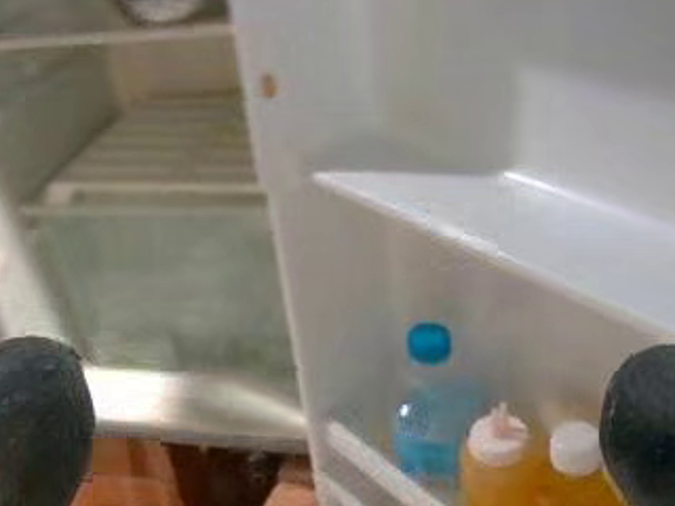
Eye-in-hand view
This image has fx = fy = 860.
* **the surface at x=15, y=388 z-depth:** 7.9 cm
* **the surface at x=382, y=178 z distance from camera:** 52.3 cm
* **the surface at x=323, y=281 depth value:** 60.0 cm
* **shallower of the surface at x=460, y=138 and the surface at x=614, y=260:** the surface at x=614, y=260
